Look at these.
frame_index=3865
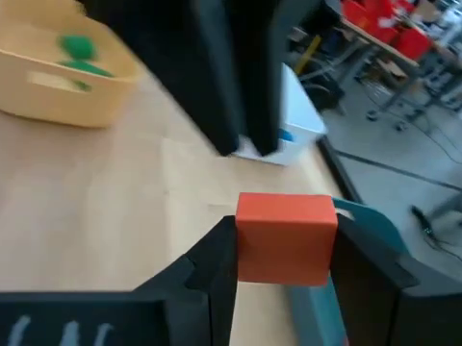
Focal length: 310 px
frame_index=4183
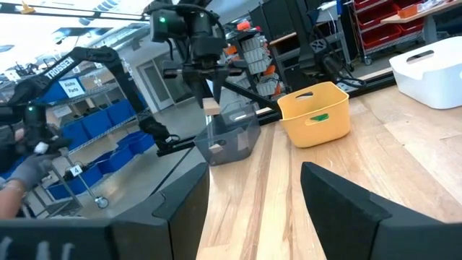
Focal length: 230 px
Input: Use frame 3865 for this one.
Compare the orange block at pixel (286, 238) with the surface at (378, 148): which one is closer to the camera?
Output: The orange block at pixel (286, 238) is nearer.
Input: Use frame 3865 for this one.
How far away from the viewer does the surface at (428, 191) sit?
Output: Its depth is about 286.9 cm.
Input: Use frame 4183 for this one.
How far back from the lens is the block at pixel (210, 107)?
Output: 48.3 cm.
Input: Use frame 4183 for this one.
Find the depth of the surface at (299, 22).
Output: It's roughly 61.5 cm from the lens.
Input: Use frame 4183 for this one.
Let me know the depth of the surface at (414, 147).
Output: It's about 36.7 cm away.
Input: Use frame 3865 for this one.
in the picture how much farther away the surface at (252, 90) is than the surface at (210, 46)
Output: Depth difference is 2.9 cm.
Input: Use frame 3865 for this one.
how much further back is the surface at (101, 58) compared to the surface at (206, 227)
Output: Close to 9.2 cm.
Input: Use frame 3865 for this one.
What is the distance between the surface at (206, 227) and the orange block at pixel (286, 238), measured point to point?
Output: Somewhere around 25.2 cm.
